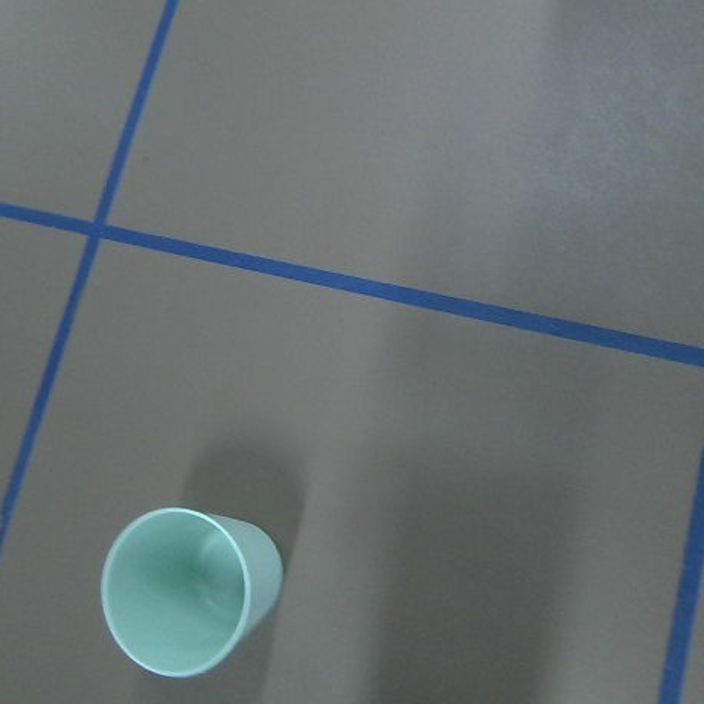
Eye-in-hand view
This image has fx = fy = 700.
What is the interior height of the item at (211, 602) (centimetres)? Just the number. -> 8.2
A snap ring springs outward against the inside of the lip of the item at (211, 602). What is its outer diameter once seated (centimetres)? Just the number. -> 7.2
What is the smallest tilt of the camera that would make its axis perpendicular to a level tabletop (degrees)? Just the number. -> 16
